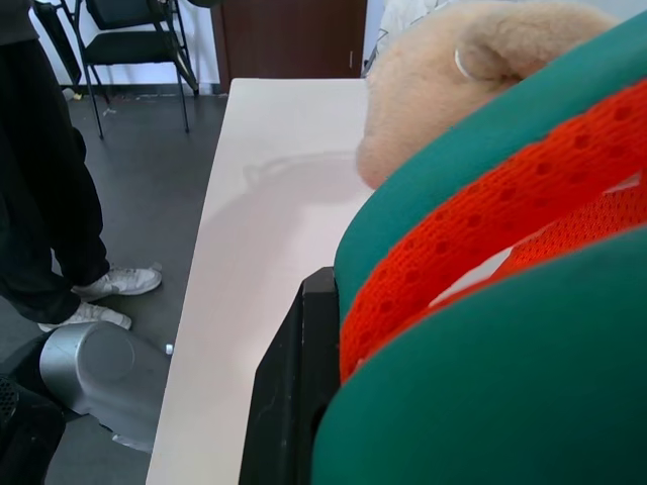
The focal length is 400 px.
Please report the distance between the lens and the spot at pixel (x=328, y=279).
I'd estimate 8.0 centimetres.

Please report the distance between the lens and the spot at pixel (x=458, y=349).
I'd estimate 5.3 centimetres.

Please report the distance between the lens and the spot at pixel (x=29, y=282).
I'd estimate 92.9 centimetres.

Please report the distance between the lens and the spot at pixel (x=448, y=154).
I'd estimate 6.3 centimetres.

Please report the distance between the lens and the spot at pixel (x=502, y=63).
I'd estimate 10.1 centimetres.

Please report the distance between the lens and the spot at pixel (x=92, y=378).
I'd estimate 38.4 centimetres.

